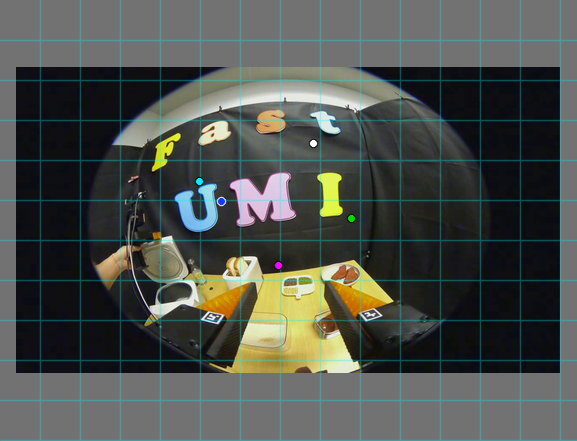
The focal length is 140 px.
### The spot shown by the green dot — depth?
approximately 84.9cm

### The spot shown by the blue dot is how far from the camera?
approximately 72.8cm

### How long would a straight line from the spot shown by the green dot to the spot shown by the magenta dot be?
approximately 61.1cm

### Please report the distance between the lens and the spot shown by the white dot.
approximately 71.6cm

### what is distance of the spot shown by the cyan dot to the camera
approximately 67.5cm

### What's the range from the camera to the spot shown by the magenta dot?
approximately 85.4cm

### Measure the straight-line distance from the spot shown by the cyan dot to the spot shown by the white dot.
approximately 76.1cm

